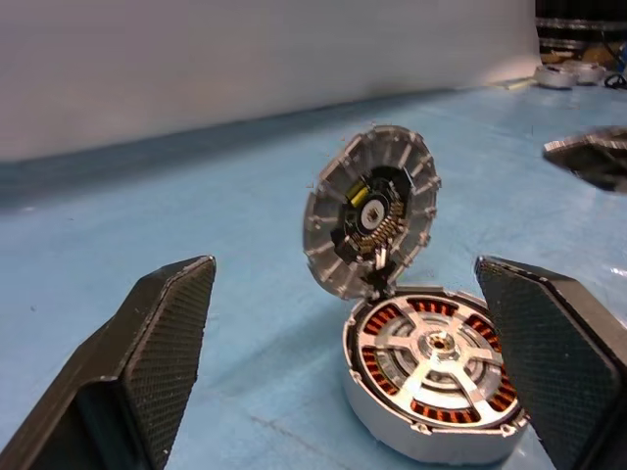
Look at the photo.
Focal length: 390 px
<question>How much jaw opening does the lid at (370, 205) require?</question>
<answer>about 9.1 centimeters</answer>
